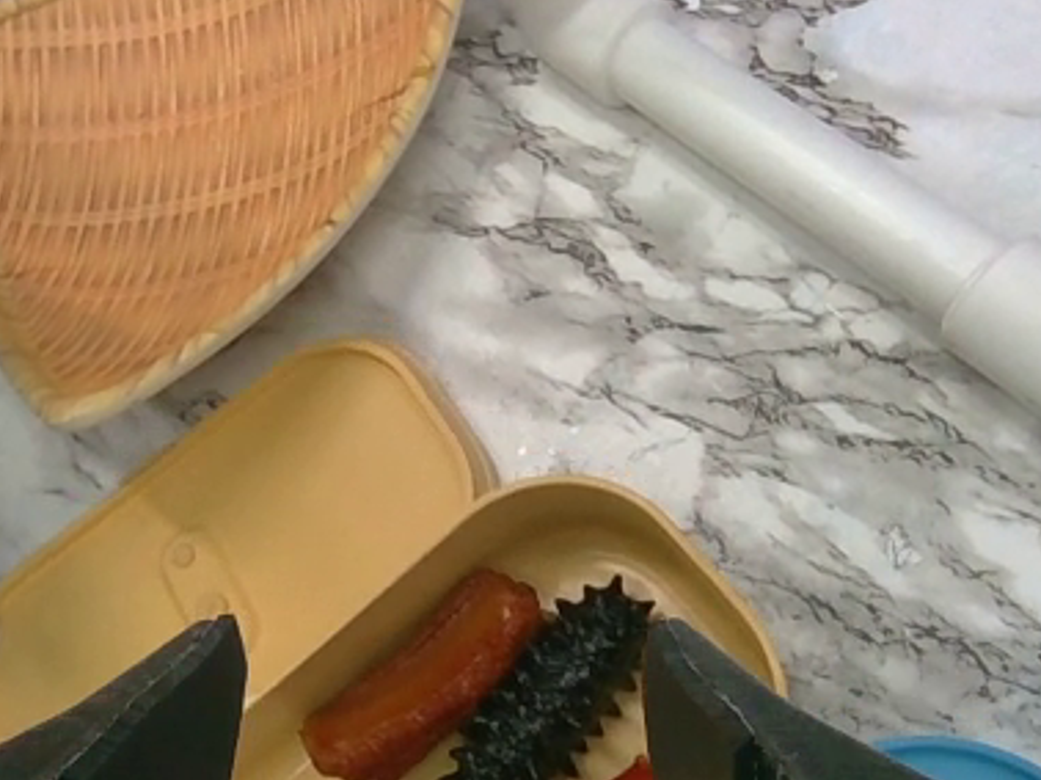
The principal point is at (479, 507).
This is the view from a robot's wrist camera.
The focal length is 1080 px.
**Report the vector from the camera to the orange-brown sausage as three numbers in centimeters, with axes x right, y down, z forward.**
(-1.2, 4.4, 27.5)

